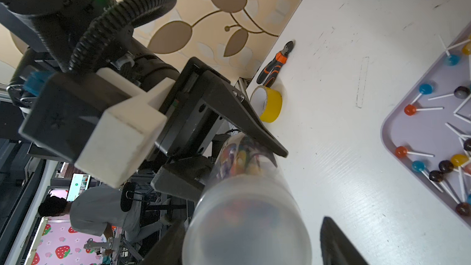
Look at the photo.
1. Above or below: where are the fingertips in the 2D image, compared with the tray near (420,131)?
below
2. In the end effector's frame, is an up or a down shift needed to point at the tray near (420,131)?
down
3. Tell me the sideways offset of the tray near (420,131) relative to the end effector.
23.2 centimeters right
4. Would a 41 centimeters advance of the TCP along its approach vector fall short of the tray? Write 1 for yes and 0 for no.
0
